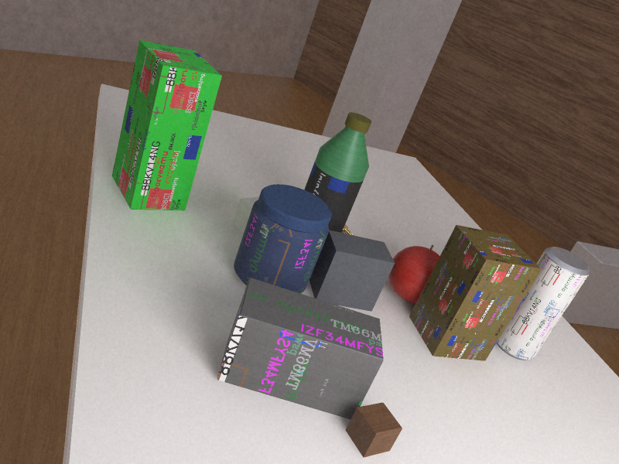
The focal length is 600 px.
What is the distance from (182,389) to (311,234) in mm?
209

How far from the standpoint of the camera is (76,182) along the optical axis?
206.7cm

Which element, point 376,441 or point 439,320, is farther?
point 439,320

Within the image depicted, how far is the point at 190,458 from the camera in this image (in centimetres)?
44.0

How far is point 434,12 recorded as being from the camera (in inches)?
104.21

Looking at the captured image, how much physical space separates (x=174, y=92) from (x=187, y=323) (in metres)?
0.257

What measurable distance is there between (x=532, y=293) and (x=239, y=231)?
1.171 feet

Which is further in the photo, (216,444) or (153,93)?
(153,93)

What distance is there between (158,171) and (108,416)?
1.082ft

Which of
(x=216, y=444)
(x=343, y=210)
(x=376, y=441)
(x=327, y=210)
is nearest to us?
(x=216, y=444)

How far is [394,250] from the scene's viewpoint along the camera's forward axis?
0.855 meters

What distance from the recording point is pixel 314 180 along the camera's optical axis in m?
0.743

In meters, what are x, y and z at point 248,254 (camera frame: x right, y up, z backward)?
(-0.065, -0.023, -0.638)

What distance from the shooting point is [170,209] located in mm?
741

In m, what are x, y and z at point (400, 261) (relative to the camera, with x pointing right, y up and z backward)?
(0.109, -0.036, -0.720)

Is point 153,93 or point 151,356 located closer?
point 151,356

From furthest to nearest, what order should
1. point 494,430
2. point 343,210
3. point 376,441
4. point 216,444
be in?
point 343,210 → point 494,430 → point 376,441 → point 216,444

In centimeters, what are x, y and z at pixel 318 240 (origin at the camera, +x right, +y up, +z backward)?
(0.9, -0.9, -62.9)

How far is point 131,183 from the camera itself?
70.8cm

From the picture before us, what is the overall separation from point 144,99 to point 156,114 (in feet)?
0.102

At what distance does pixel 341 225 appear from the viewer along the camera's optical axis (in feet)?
2.523

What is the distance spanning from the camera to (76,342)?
503mm

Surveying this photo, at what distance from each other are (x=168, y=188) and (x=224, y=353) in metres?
0.254
